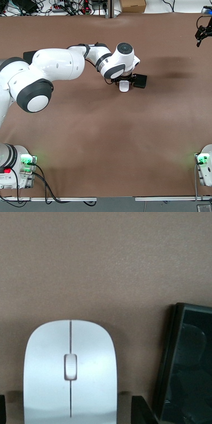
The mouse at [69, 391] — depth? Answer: Approximately 125 millimetres.
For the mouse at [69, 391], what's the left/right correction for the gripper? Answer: Right: 3 millimetres.
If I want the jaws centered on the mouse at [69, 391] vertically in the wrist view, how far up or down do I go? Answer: Up: 28 millimetres.
